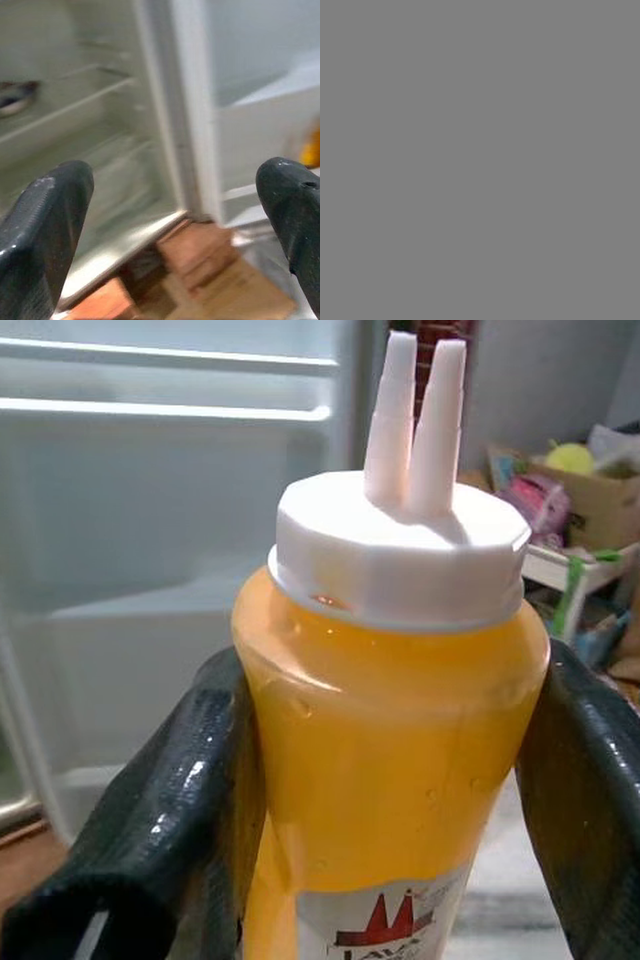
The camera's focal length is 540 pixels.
Taking depth into account, the yellow sauce bottle at (391,708) and the surface at (249,424) are 53.8 cm apart.
Taking depth into account, the surface at (339,716) and the surface at (421,515) are 2.7 cm apart.
Taking depth into account, the surface at (408,515) and the surface at (10,613) are 61.5 cm apart.
Taking depth into account, the surface at (332,627) and the surface at (391,805) are 2.6 cm apart.
The range from the camera to the yellow sauce bottle at (391,708) is 6.4 cm.
The distance from the camera to the surface at (421,515) is 6.7 cm.
In camera coordinates, the surface at (391,805) has a depth of 7.4 cm.
Of the surface at (10,613) and the surface at (408,515), the one nearer the lens is the surface at (408,515).
